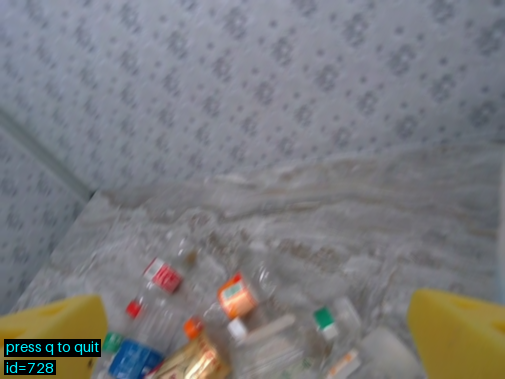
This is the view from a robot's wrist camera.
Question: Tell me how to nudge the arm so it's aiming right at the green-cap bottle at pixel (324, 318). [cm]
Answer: 8.5 right, 22.6 down

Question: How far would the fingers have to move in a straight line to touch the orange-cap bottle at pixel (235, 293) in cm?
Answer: 35.7

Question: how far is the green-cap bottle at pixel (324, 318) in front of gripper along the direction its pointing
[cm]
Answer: 19.8

